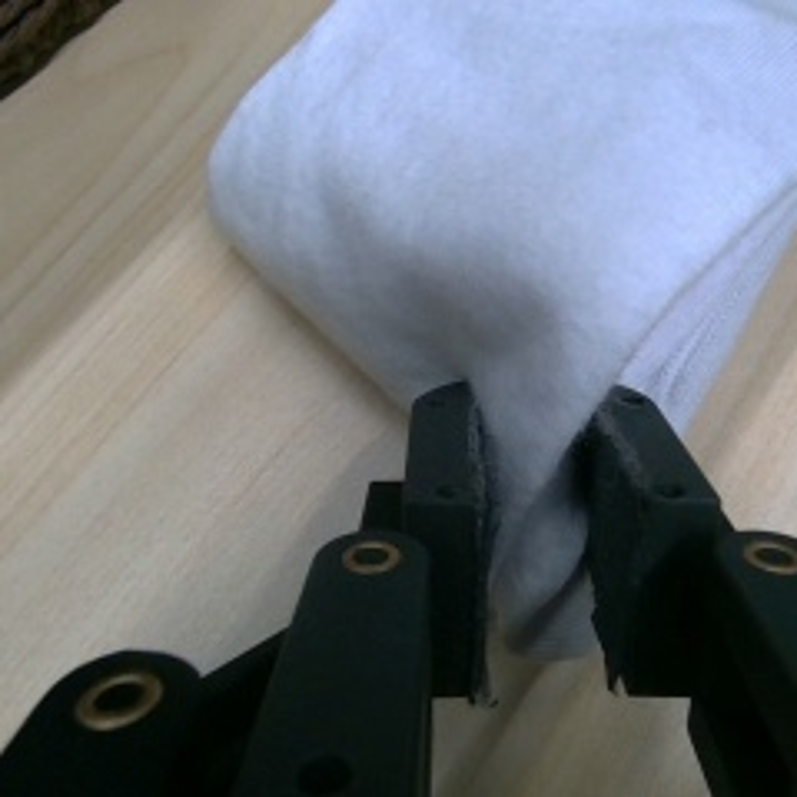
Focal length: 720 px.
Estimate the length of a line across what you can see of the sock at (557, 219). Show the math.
True size ≈ 8.5 cm
Endpoints: (282, 60), (742, 327)
Size in pixels = sqrt((742 - 282)^2 + (327 - 60)^2) = 532 px
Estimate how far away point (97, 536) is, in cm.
11.4
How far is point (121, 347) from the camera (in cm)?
12.6
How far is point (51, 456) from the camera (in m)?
0.119
